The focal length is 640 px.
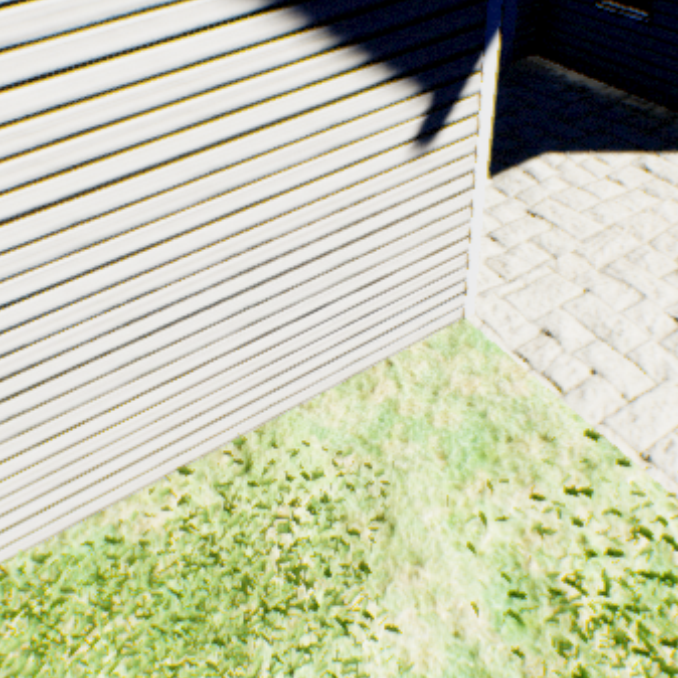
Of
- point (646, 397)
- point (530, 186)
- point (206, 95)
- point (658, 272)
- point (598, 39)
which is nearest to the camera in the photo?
point (206, 95)

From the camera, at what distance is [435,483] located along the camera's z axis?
519 centimetres

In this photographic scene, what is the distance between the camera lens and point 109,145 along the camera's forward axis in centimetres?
349

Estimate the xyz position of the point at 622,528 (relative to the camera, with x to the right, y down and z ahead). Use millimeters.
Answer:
(2069, 1370, 4822)

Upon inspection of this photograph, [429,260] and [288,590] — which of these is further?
[429,260]

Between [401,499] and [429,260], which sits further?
[429,260]

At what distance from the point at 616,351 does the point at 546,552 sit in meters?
2.17

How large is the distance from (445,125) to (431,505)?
9.50 feet

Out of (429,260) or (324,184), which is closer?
(324,184)

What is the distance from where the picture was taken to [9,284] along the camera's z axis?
3.65 meters

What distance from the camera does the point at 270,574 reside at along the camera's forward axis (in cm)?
473

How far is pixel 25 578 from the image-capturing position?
15.8ft

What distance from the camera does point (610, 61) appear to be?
9.35 m

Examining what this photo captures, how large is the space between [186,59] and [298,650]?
148 inches

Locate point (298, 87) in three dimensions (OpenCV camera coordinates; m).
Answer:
(-0.25, -1.56, 3.90)

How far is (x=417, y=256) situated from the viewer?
5484mm

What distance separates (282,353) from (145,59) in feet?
8.50

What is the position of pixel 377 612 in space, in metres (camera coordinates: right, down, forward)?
(0.25, 1.85, 4.47)

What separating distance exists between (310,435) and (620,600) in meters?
2.59

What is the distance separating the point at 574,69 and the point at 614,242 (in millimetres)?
4353

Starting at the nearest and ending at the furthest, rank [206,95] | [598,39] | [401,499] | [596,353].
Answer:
[206,95], [401,499], [596,353], [598,39]

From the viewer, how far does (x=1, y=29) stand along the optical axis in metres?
2.88

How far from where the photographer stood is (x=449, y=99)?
4.62 metres
